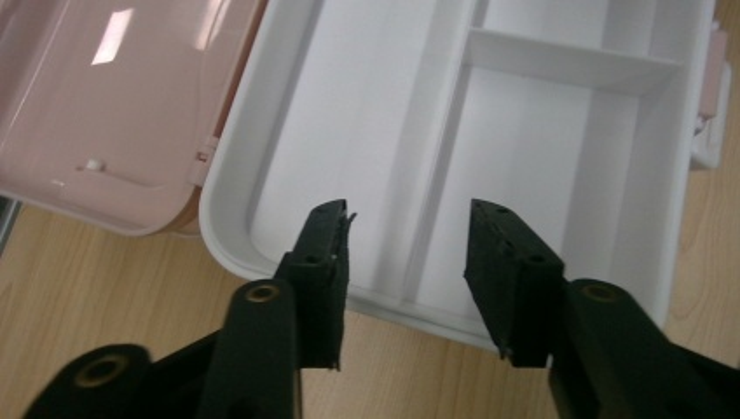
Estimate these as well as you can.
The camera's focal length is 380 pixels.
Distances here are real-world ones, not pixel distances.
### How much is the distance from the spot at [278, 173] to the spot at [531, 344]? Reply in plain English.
A straight line from the spot at [278, 173] to the spot at [531, 344] would be 13 cm long.

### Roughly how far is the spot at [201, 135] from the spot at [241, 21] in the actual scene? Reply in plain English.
The spot at [201, 135] and the spot at [241, 21] are 6 cm apart.

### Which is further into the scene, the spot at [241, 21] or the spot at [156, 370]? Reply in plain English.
In this photo, of the spot at [241, 21] and the spot at [156, 370], the more distant one is the spot at [241, 21].

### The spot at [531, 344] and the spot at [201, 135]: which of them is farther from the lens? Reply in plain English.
Given the spot at [531, 344] and the spot at [201, 135], the farther one from the lens is the spot at [201, 135].

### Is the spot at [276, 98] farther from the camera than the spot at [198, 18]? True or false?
False.

